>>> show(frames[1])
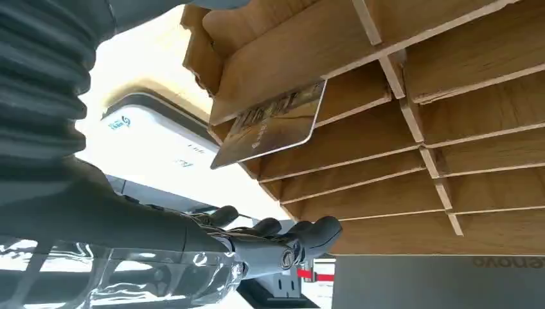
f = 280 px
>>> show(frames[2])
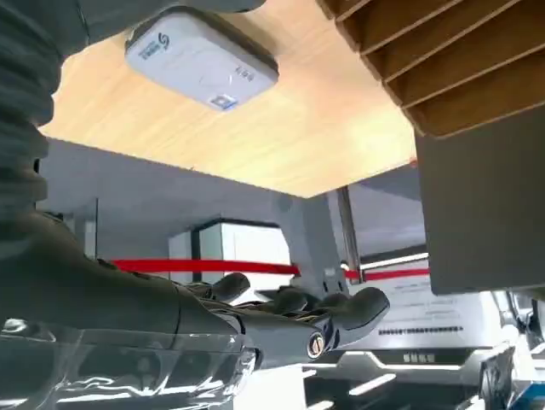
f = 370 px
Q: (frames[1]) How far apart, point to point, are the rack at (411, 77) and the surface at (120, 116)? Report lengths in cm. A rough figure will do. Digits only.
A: 26
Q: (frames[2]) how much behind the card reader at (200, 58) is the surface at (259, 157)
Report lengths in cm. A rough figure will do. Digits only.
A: 29
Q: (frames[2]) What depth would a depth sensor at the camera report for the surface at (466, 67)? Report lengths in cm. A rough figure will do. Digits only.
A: 22
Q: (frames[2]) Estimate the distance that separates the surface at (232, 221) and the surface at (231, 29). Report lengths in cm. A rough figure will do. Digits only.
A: 374
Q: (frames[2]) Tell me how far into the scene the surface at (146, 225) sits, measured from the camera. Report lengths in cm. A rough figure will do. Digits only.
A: 398
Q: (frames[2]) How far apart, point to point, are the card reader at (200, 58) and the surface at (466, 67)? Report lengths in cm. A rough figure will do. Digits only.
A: 21
